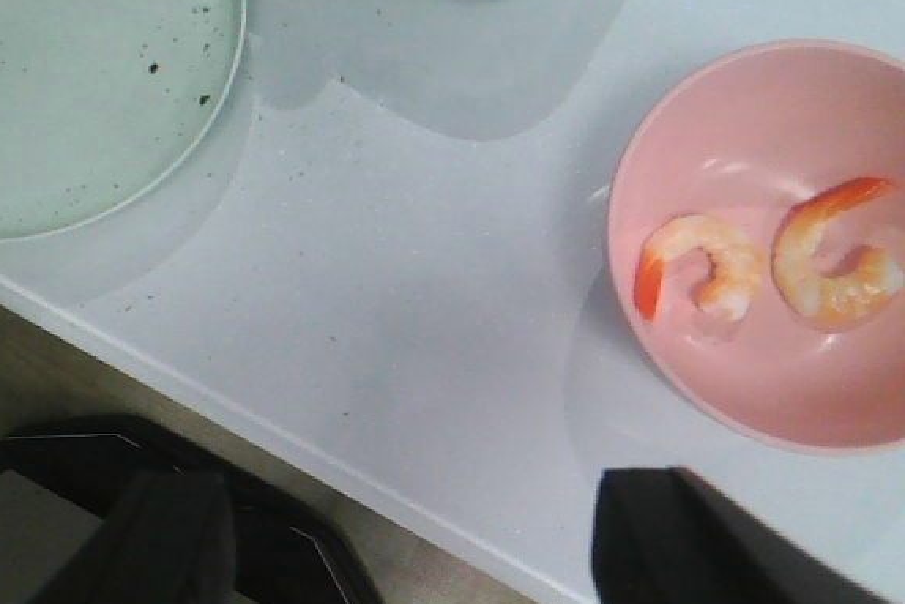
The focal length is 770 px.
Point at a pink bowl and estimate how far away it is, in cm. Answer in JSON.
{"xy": [784, 120], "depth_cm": 27.1}
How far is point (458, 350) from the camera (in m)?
0.290
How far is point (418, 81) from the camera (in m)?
0.309
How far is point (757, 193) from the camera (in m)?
0.289
